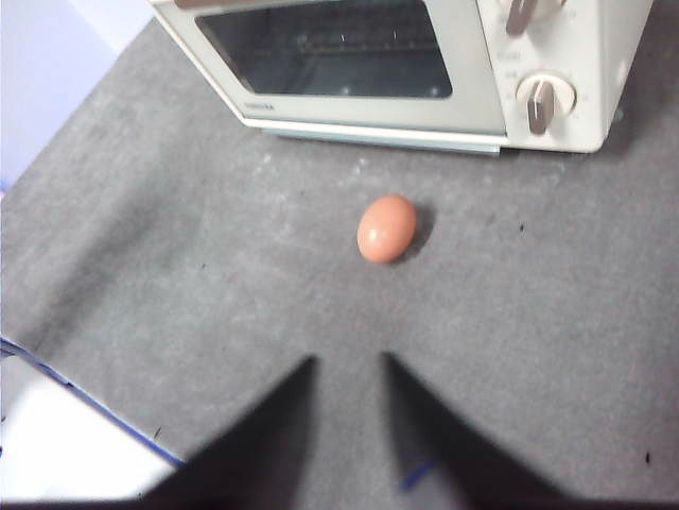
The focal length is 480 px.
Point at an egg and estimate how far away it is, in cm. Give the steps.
Location: (385, 227)
Edges: (387, 196), (387, 262)
Apparent span = 262 - 196 = 66 px
Physical span ≈ 5.4 cm
Depth = focal length × physical span / apparent span = 480 × 5.4 / 66 = 39.3 cm
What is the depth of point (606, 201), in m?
0.337
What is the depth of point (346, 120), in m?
0.440
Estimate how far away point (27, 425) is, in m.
0.463
